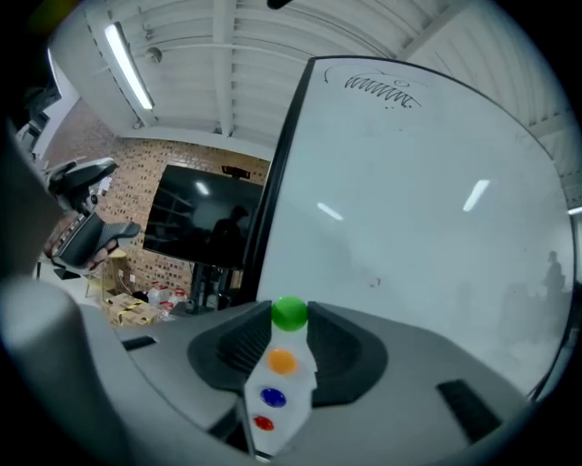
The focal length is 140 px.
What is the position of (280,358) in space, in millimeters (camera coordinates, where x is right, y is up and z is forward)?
(-9, -117, 100)

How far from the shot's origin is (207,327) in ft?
0.191

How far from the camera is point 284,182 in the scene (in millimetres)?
142

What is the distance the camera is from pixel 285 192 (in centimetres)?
13.9

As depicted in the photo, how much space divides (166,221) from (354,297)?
119.6 cm

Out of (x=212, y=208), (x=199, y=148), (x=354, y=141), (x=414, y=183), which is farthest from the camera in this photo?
(x=199, y=148)

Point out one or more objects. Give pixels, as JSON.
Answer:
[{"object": "orange magnet", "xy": [283, 362]}]

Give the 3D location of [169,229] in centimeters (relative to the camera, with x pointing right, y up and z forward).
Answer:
(-87.3, 1.0, 81.0)

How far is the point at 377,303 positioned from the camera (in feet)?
0.311

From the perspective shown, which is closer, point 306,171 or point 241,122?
point 306,171

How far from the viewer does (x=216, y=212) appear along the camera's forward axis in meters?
0.921

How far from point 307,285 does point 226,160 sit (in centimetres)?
212.6

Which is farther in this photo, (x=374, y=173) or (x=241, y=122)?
(x=241, y=122)

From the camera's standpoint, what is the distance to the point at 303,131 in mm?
153

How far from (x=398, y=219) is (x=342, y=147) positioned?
0.314 ft

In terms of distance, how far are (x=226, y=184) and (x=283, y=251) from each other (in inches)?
40.69

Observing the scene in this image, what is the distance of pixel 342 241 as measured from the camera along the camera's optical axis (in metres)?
0.114

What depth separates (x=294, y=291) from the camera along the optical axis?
115 mm
